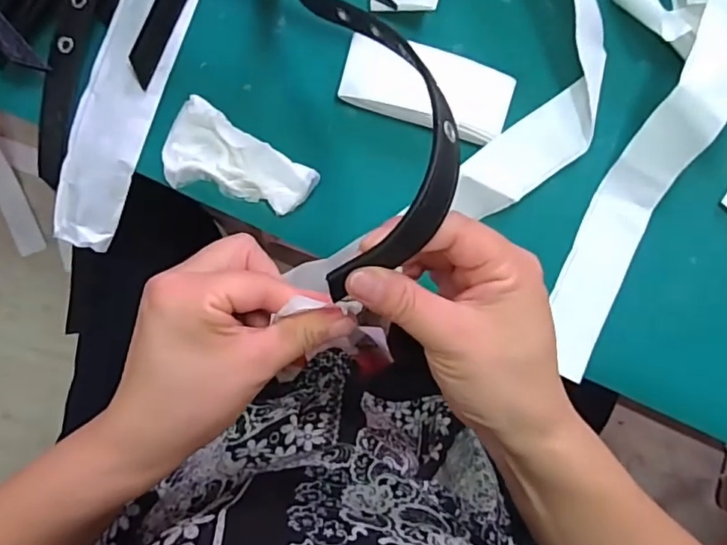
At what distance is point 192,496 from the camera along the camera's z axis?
1.195ft

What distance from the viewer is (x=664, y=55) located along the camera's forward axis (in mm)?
425

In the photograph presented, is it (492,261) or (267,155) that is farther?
(267,155)

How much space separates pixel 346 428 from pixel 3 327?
89.3 centimetres

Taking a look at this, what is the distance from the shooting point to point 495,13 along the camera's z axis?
41.4cm

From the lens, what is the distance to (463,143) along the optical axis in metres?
0.395

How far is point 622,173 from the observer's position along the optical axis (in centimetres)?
41.6

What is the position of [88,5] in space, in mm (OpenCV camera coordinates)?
(-171, -167, 347)

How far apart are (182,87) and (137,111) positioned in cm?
3.3

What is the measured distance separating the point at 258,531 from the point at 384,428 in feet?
0.877

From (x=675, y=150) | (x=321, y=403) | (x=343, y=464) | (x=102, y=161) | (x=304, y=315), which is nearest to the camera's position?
(x=304, y=315)

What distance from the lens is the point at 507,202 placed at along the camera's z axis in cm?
40.1

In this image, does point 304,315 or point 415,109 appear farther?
point 415,109

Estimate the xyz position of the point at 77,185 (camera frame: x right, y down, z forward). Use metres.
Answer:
(-0.186, -0.057, 0.369)

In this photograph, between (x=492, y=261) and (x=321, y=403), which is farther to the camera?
(x=321, y=403)

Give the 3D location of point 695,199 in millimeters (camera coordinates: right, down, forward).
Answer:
(248, -55, 428)

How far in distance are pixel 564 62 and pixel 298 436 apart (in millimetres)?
338

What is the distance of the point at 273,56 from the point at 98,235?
16.8 centimetres

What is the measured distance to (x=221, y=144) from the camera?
1.225 feet

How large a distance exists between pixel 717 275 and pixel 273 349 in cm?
35.9

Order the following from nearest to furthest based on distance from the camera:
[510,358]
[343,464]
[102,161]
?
[510,358] → [343,464] → [102,161]

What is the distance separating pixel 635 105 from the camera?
42.8 cm

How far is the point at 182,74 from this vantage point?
1.220ft
